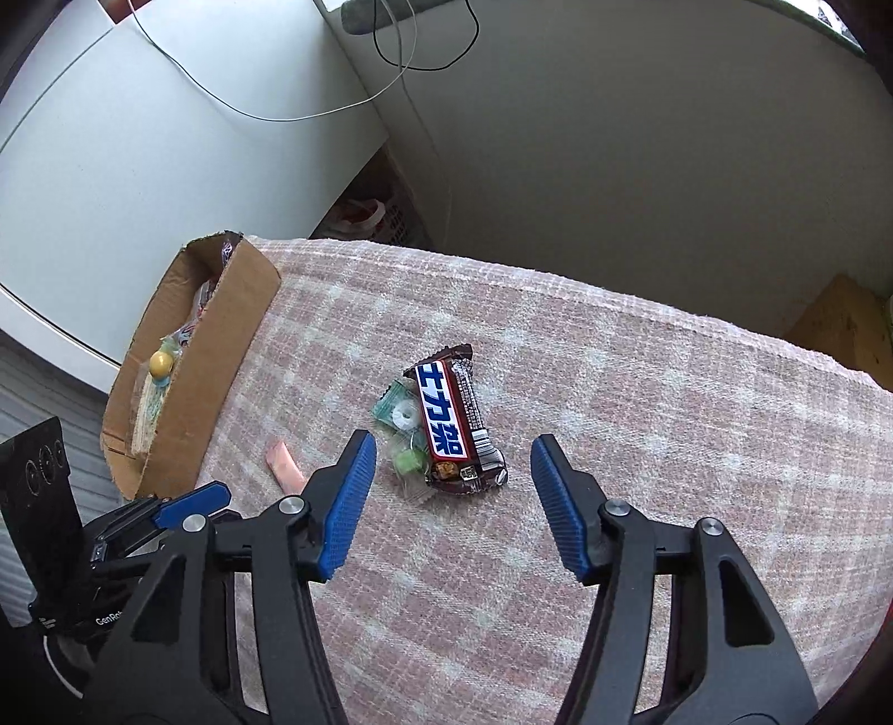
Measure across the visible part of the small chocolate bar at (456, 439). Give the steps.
Physical size ≈ 7.5 cm
Edges: (431, 356), (472, 493)
Size in the image = √((472 − 431)² + (493 − 356)²) = 143 px
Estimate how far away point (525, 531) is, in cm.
15.2
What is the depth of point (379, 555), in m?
0.168
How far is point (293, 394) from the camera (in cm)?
23.3
